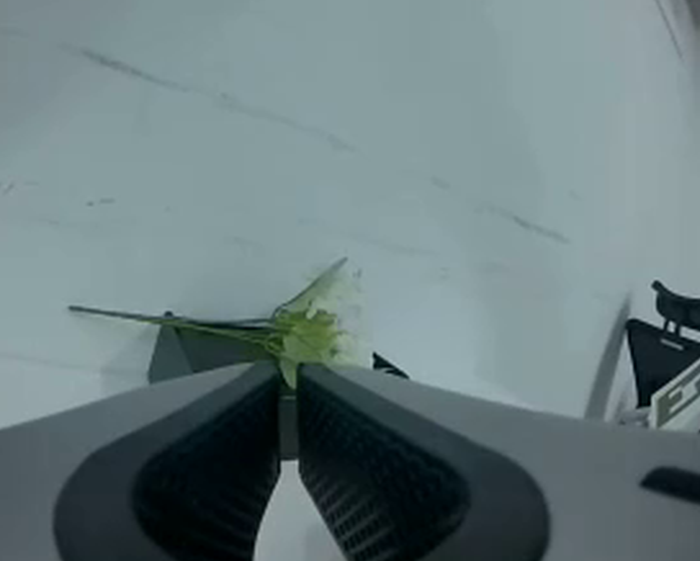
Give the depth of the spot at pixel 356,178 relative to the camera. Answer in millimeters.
473 mm

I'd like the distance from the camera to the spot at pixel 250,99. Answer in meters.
0.363 m

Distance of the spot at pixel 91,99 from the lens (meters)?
0.274 m

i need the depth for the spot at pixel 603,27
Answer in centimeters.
81.2 cm

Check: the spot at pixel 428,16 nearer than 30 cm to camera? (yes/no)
no

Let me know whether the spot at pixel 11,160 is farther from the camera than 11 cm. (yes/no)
yes

